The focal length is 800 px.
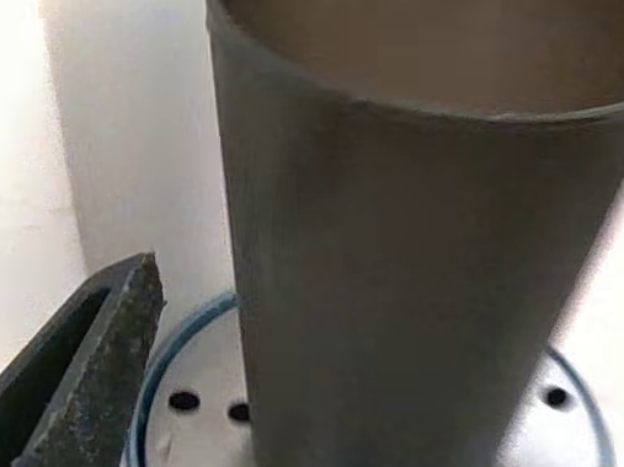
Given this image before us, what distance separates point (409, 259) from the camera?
12.7cm

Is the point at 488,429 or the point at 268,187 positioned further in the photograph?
the point at 488,429

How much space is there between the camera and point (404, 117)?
0.108 metres

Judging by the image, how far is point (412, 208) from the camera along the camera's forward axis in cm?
11.9

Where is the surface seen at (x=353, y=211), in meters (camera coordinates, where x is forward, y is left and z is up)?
(0.124, -0.007, 0.003)

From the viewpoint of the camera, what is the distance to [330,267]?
134 mm

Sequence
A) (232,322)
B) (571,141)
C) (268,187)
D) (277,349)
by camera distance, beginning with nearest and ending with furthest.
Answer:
(571,141) < (268,187) < (277,349) < (232,322)

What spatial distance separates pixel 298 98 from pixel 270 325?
2.20 inches

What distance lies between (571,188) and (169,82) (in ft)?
0.309

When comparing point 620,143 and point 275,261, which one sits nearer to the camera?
point 620,143

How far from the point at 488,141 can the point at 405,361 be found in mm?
49

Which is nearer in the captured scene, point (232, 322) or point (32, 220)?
point (32, 220)

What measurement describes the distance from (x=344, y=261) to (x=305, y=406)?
0.045 meters

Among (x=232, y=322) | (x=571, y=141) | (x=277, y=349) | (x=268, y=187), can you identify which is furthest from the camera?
(x=232, y=322)

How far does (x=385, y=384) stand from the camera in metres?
0.148

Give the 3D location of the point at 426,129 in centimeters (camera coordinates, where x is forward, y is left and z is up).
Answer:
(11.0, -1.6, 1.4)

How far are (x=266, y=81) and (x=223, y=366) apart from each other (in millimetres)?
128

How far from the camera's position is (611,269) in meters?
0.357

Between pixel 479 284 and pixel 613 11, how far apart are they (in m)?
0.061

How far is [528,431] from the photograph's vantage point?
0.712 feet

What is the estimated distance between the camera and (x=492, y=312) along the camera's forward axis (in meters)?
0.134

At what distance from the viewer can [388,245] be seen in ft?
0.411

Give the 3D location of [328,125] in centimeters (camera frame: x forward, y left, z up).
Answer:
(11.6, -0.3, 1.5)
